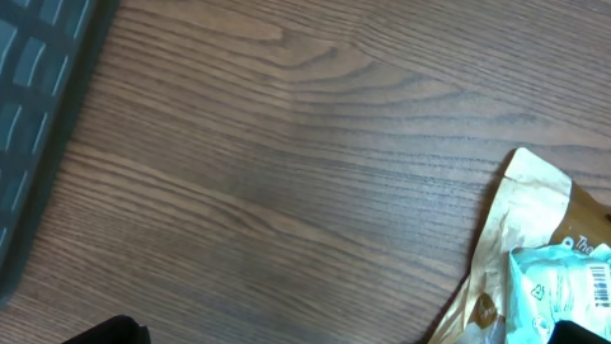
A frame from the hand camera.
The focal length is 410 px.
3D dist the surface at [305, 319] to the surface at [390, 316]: 5.9 centimeters
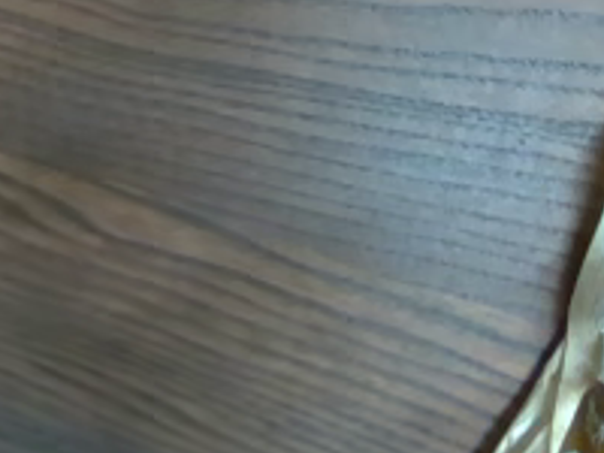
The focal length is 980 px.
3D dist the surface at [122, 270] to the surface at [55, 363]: 3.4 centimeters
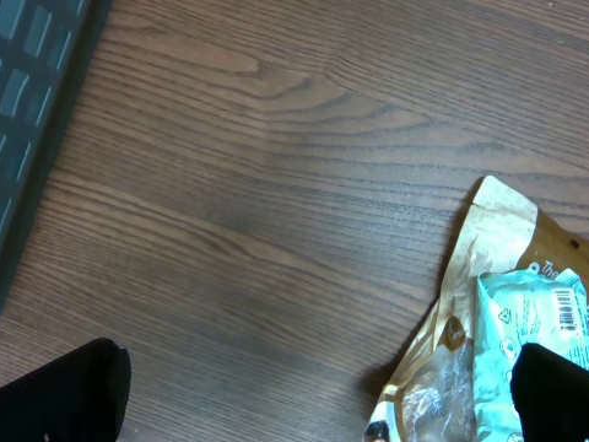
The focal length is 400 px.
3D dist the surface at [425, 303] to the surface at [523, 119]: 15.1 centimeters
